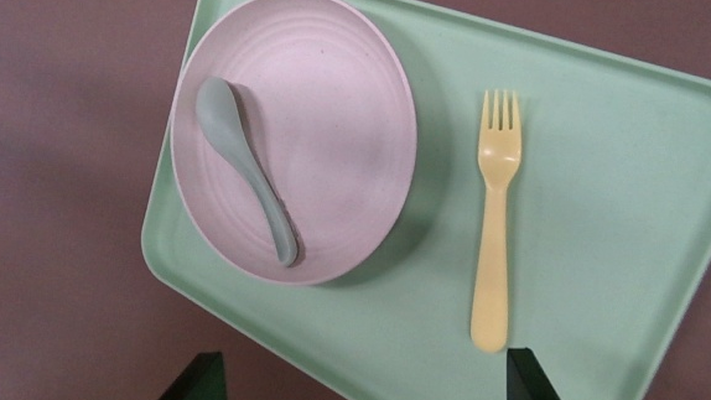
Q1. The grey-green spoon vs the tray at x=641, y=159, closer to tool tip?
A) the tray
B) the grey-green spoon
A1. A

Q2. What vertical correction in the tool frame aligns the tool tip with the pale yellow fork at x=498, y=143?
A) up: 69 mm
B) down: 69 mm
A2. A

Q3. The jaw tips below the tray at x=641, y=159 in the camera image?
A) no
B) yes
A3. B

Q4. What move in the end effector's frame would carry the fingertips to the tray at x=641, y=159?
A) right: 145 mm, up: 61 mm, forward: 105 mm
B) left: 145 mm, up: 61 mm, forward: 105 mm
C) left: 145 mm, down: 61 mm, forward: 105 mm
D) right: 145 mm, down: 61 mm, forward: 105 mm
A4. A

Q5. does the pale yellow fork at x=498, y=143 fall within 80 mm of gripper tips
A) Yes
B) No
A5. B

